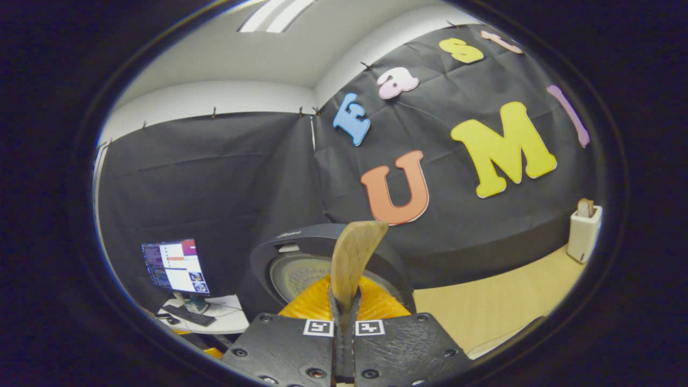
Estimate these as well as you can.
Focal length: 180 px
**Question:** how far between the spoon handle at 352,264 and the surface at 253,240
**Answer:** Around 102.2 cm

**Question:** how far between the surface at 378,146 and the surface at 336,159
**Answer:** Around 32.9 cm

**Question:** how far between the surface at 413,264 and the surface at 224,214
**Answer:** Around 107.4 cm

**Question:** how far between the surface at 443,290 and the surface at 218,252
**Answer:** Around 118.8 cm

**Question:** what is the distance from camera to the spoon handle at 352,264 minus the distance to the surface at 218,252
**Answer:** Around -73.6 cm

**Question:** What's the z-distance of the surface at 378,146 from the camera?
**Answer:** Around 86.0 cm

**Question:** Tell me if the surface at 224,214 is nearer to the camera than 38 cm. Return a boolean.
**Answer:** False

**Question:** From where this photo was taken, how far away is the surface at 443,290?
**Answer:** Around 54.6 cm

